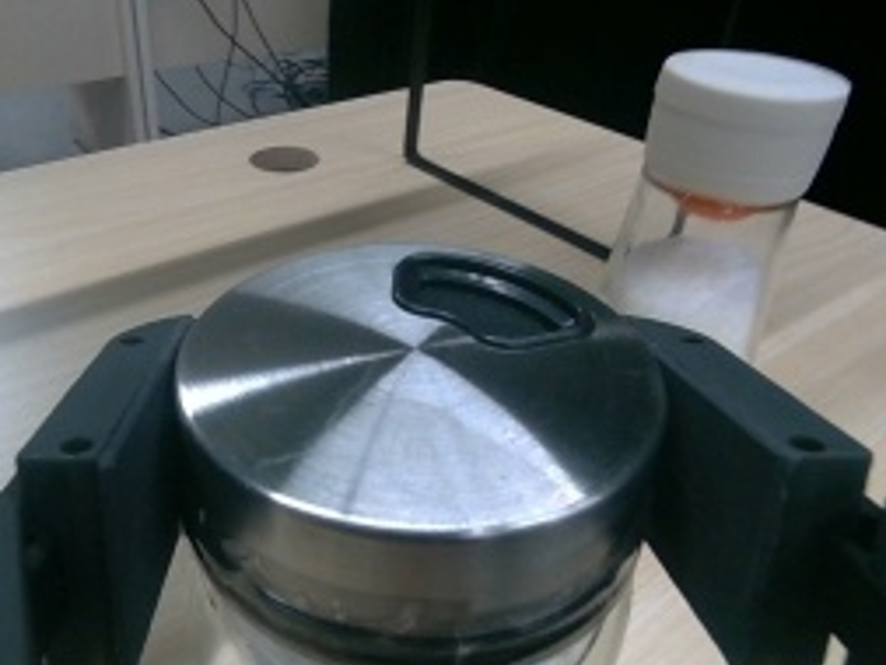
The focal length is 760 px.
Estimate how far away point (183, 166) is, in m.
0.566
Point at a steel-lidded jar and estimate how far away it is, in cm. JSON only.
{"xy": [418, 390], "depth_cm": 7.6}
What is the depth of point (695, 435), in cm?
7.8
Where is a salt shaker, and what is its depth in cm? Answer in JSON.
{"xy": [751, 106], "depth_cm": 24.6}
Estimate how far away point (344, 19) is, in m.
1.552
